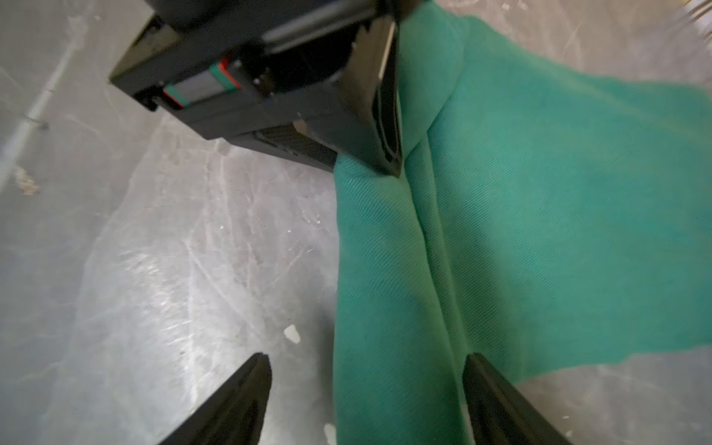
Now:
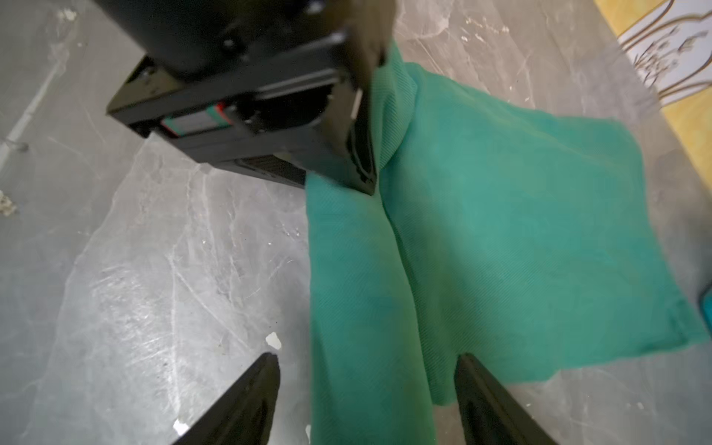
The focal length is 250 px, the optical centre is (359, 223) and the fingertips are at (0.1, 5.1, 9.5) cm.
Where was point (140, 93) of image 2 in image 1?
[142, 54]
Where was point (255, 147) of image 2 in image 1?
[267, 114]
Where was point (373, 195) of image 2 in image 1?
[399, 178]
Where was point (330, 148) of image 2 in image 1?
[353, 112]
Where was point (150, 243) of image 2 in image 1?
[168, 227]
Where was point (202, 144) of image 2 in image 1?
[210, 115]
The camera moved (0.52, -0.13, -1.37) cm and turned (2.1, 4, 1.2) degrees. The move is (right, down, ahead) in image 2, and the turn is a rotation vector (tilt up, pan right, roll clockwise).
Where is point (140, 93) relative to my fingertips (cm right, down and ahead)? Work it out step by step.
Same point in image 1: (142, 54)
Lens distortion: small
Corrected for the turn = (142, 54) rotated by (-2.1, -4, -1.2) degrees = (112, 61)
Disparity in y = 61 - 93 = -32 px
Pixels from centre = 61 - 223 = -162 px
Depth = (focal length * move down - pixels from centre * move ahead) / disparity = (250 * (-0.13) - (-162) * (-1.37)) / (-32) = (-32.5 - 221.94) / (-32) = -254.44 / (-32) = 8.0 cm
Right of the camera ≈ -7.1 cm
Down from the camera ≈ -3.9 cm
Offset = (right, down, depth) - fingertips = (-7.1, -3.9, 8.0) - (0.1, 5.1, 9.5) = (-7.2, -9.0, -1.5) cm
Would closing now pinch that exact spot? no
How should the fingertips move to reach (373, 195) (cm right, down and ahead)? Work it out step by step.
Same point in image 1: (399, 178)
Lens distortion: small
Corrected for the turn = (399, 178) rotated by (-2.1, -4, -1.2) degrees = (380, 187)
Disparity in y = 187 - 195 = -8 px, too small to triangulate
Depth by eye ≈ 14.8 cm
Right of the camera ≈ 0.9 cm
Down from the camera ≈ -1.5 cm
Offset = (right, down, depth) - fingertips = (0.9, -1.5, 14.8) - (0.1, 5.1, 9.5) = (0.8, -6.6, 5.3) cm
Would closing now pinch that exact spot? no
